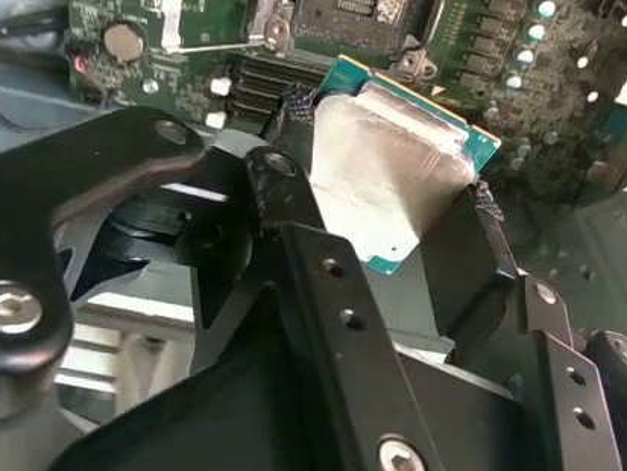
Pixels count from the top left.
What's the depth to pixel [580, 202] (inches)? Round it. Number only.
14
Of pixel [29, 412] and pixel [240, 8], which has the smaller depth?
pixel [29, 412]
From where this photo was taken, how far away is pixel [269, 239] (inches)? Round it. Number only.
4
What depth does the camera see pixel [586, 8] at (inches)? Round it. Number only.
11
Distance of pixel [418, 193] from the lens (inches)? Round it. Number only.
6
